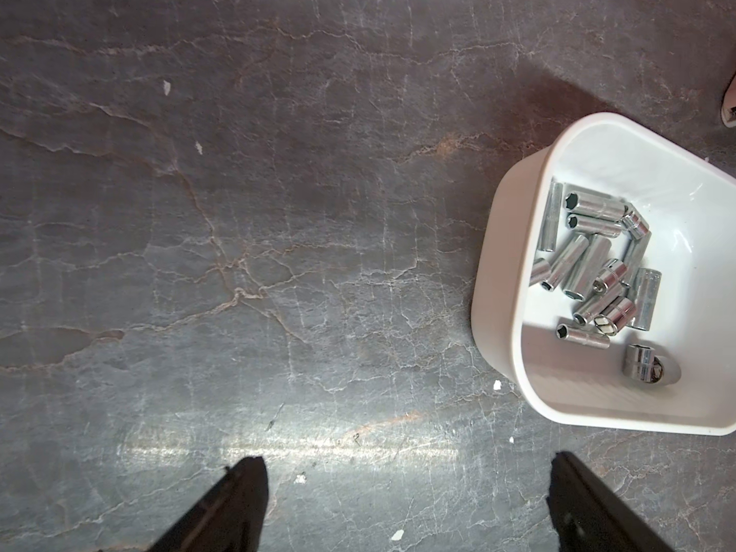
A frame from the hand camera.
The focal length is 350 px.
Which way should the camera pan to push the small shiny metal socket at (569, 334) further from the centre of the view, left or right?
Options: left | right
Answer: left
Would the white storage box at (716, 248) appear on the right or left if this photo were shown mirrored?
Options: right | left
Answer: left
